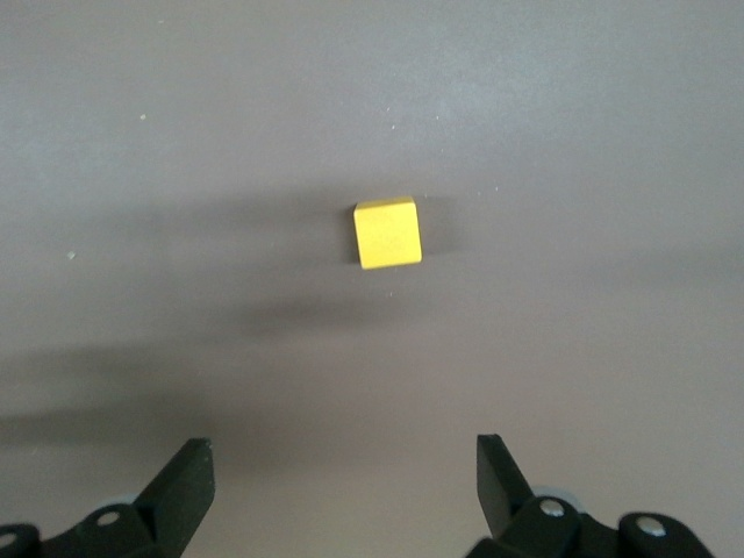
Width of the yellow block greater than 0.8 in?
yes
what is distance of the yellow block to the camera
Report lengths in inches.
14.5 in
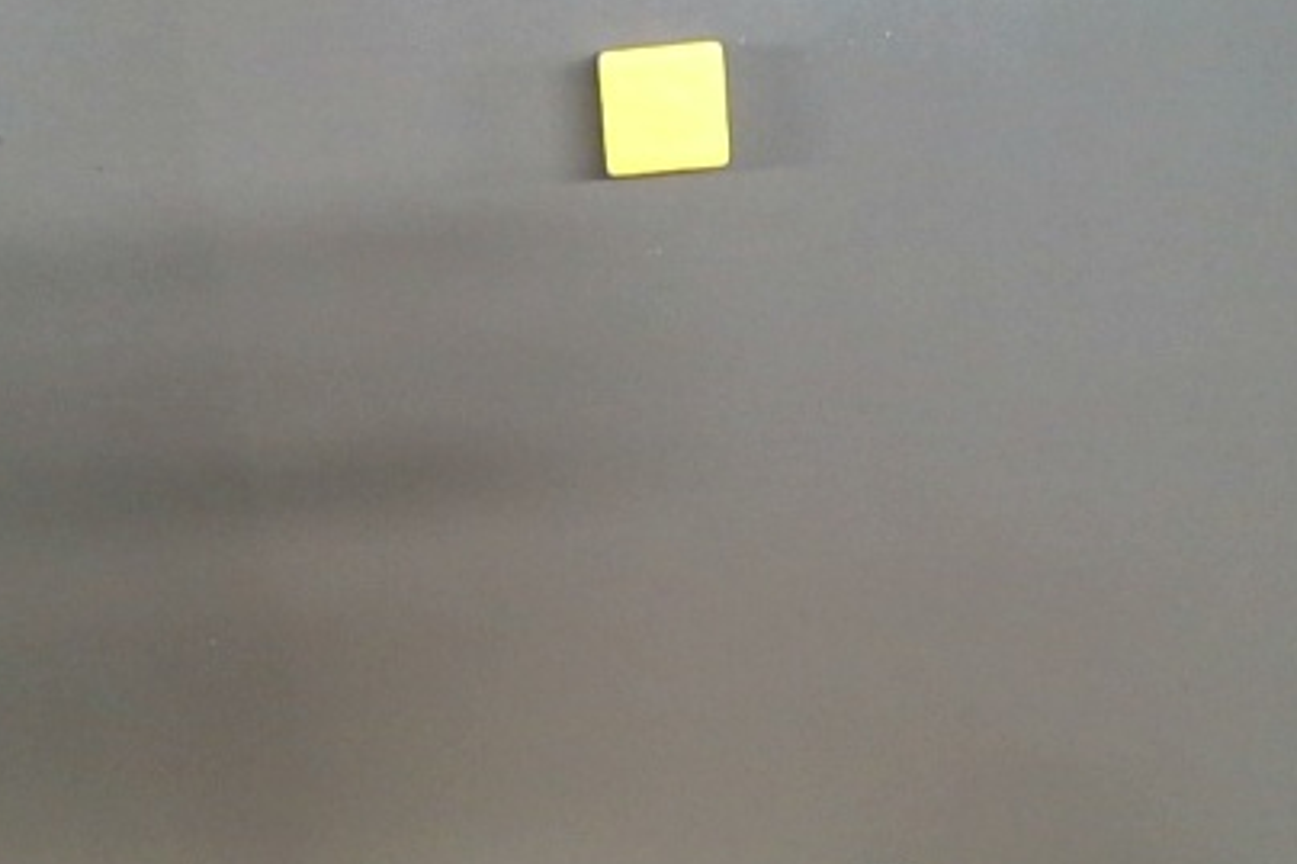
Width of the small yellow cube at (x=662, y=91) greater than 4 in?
no
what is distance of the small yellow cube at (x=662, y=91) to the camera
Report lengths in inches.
20.2 in
